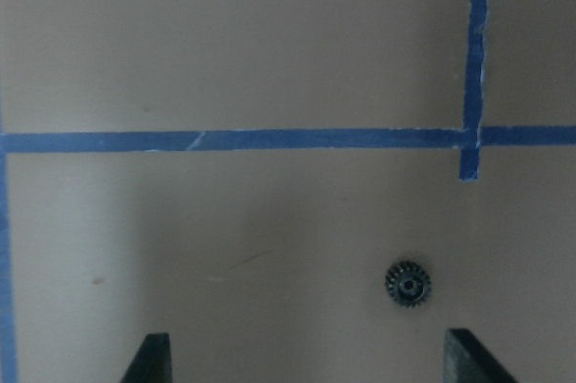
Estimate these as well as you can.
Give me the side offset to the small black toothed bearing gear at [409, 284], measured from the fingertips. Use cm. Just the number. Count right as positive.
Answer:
+6.1
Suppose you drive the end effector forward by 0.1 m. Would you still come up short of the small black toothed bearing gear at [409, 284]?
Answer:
No
